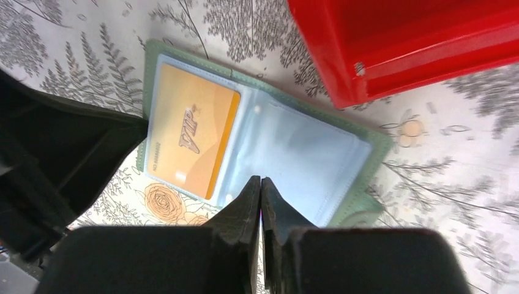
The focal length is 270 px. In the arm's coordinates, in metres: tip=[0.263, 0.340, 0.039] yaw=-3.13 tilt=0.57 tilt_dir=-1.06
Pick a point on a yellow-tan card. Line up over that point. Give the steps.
Yellow-tan card: at (195, 104)
Going straight down, the gripper lands at: (272, 164)
Error right in the picture ≈ -0.050 m
Error up in the picture ≈ 0.037 m
Picture right, in the arm's axes = (cos(yaw), sin(yaw)) = (cos(-3.13), sin(-3.13)) = (-1.000, -0.012)
Picture up, in the arm's axes = (-sin(yaw), cos(yaw)) = (0.012, -1.000)
Move = error right × picture right + error up × picture up = -0.050 × (-1.000, -0.012) + 0.037 × (0.012, -1.000) = (0.050, -0.036) m
Goal = tip + move = (0.263, 0.340) + (0.050, -0.036) = (0.313, 0.304) m
Length of the move = √(0.050² + (-0.036)²) = 0.062 m
Lined up before moving (within 0.02 m)? 0.062 ≥ 0.02, so no
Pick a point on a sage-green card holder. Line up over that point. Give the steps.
Sage-green card holder: at (357, 209)
Going straight down, the gripper lands at: (272, 164)
Error right in the picture ≈ 0.056 m
Error up in the picture ≈ -0.027 m
Picture right, in the arm's axes = (cos(yaw), sin(yaw)) = (cos(-3.13), sin(-3.13)) = (-1.000, -0.012)
Picture up, in the arm's axes = (-sin(yaw), cos(yaw)) = (0.012, -1.000)
Move = error right × picture right + error up × picture up = 0.056 × (-1.000, -0.012) + (-0.027) × (0.012, -1.000) = (-0.056, 0.026) m
Goal = tip + move = (0.263, 0.340) + (-0.056, 0.026) = (0.207, 0.366) m
Length of the move = √((-0.056)² + 0.026²) = 0.062 m
Lined up before moving (within 0.02 m)? 0.062 ≥ 0.02, so no
